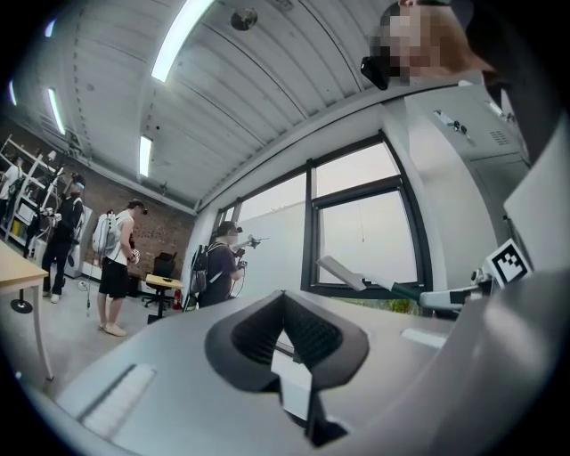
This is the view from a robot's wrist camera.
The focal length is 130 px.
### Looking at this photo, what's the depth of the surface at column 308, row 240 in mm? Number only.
1210

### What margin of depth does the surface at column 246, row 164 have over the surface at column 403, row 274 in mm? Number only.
1259

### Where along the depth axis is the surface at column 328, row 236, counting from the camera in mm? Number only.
1220

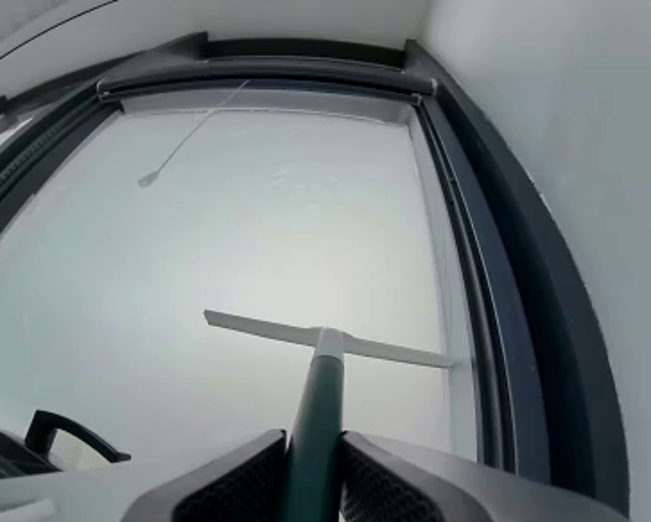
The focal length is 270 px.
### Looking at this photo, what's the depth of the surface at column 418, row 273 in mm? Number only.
326

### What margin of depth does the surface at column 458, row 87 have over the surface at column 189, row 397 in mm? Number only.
306

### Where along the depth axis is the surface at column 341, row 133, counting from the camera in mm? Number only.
547

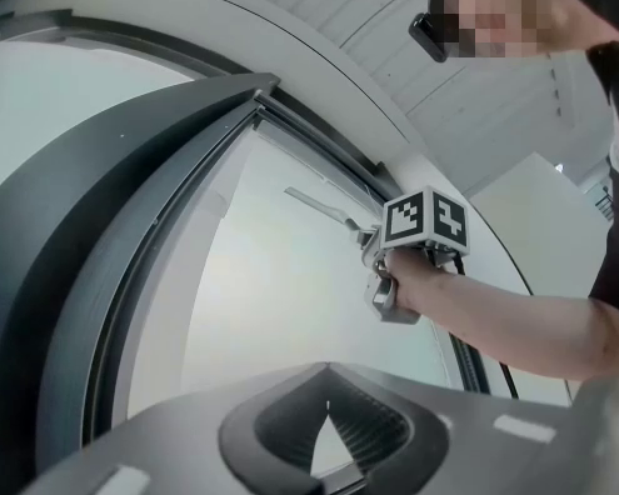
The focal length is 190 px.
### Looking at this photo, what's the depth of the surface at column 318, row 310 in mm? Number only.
287

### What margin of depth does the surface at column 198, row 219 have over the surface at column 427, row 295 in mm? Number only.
66

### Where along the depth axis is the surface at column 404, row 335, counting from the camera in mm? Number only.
398

